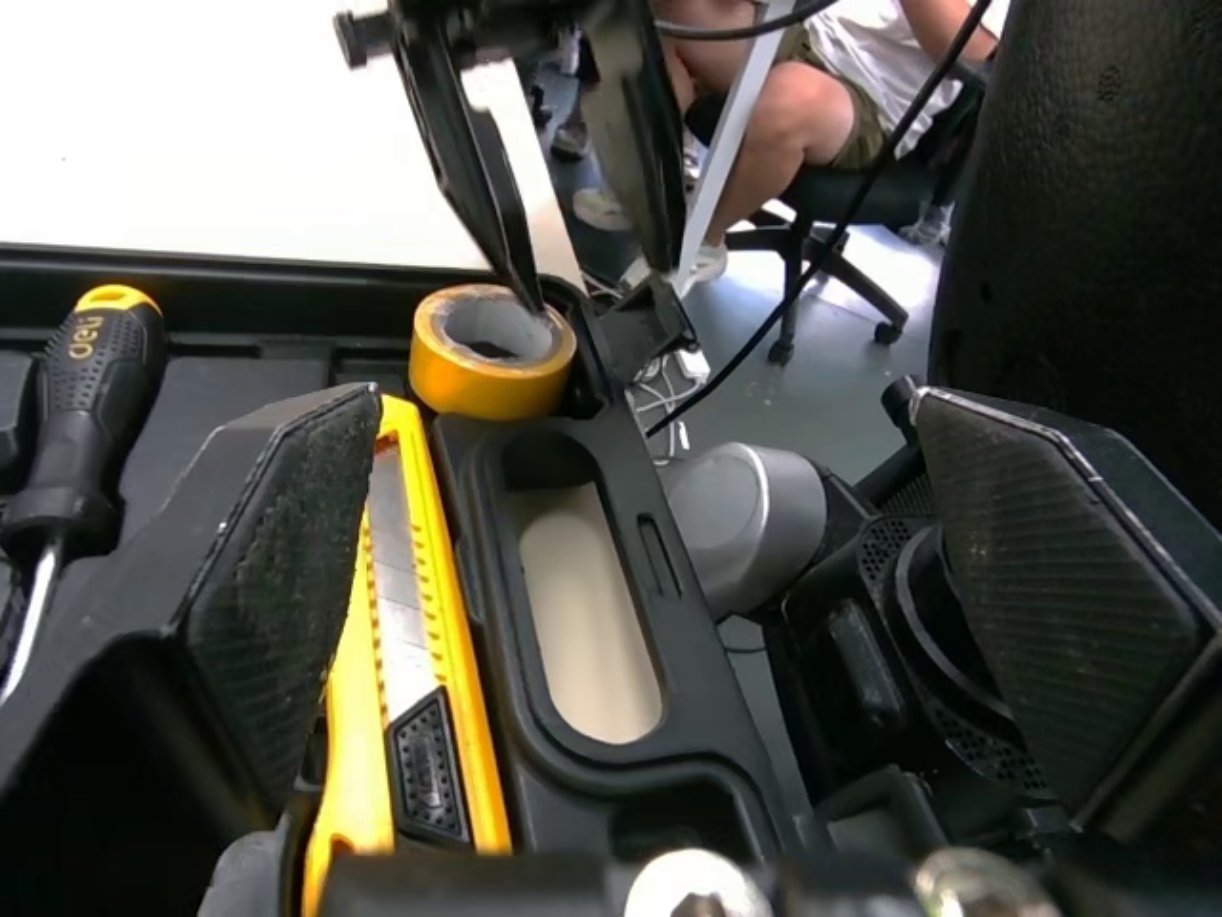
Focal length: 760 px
**Is the yellow tape roll narrow enough to fit between gripper fingers opened all the way to 0.02 m?
a: No
b: Yes**
a: No

**From the tool case at column 252, row 342, in which camera directions and by how much does the yellow tape roll at column 489, row 362 lie? Left/right, up/down, forward/back please.
a: right: 0.074 m, down: 0.008 m and back: 0.015 m
b: left: 0.074 m, down: 0.008 m and back: 0.015 m**
a: right: 0.074 m, down: 0.008 m and back: 0.015 m

